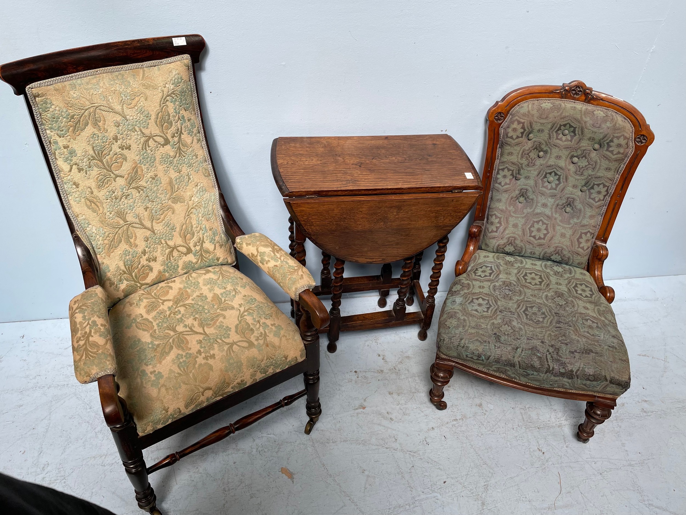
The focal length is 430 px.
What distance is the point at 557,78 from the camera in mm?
1812

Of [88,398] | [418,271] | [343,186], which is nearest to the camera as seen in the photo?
[343,186]

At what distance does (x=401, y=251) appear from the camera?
1.69 m

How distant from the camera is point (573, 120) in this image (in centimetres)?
170

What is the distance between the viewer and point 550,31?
1.70 m

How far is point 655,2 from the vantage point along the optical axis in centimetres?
168

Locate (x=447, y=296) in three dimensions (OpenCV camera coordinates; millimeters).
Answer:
(419, 158, 1739)

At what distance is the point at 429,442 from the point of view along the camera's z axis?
1.71 m

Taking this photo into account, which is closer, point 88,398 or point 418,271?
point 88,398

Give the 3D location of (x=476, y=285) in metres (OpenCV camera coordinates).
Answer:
(0.54, 0.11, 1.75)

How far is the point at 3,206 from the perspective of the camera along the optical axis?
1781 millimetres

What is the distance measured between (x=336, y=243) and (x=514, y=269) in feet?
2.59

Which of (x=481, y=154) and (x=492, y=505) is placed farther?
(x=481, y=154)

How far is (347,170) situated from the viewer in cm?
158

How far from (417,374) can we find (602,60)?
1.54 metres

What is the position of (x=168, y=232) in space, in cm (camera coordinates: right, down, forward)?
(-62, -9, 154)

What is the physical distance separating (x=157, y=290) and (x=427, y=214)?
1.01 metres

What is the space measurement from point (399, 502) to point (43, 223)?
183cm

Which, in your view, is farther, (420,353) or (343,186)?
(420,353)

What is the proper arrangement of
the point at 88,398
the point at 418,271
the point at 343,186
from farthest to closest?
the point at 418,271 > the point at 88,398 > the point at 343,186

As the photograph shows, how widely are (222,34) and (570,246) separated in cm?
162

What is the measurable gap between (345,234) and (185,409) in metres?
0.78

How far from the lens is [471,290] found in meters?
1.73
